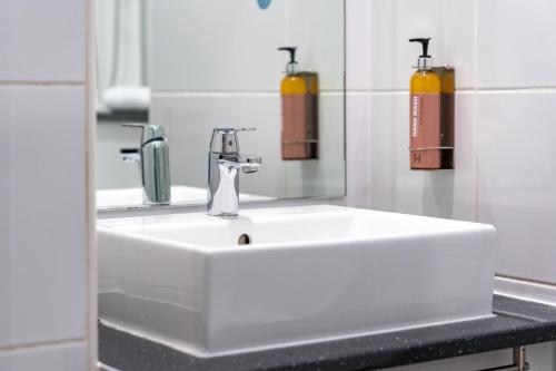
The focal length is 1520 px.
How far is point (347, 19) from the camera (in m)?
2.756
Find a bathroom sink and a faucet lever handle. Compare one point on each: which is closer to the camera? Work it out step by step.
Bathroom sink: pixel (288, 275), depth ≈ 218.0 cm
Faucet lever handle: pixel (226, 139), depth ≈ 249.6 cm
Comparison: 218.0 < 249.6
Answer: bathroom sink
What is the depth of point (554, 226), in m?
2.448
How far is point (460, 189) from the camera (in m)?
2.622
